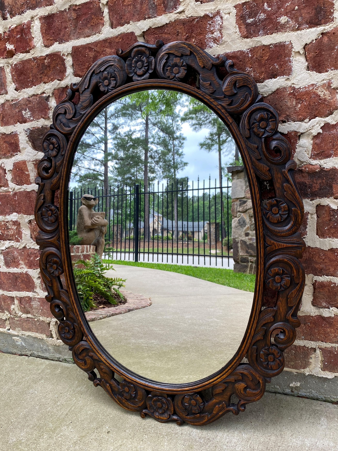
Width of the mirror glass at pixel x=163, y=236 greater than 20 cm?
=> Yep.
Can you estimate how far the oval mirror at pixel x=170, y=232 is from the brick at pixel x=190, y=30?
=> 42.7 cm.
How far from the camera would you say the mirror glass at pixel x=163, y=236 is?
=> 78.0 cm.
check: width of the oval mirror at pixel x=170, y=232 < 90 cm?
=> Yep.
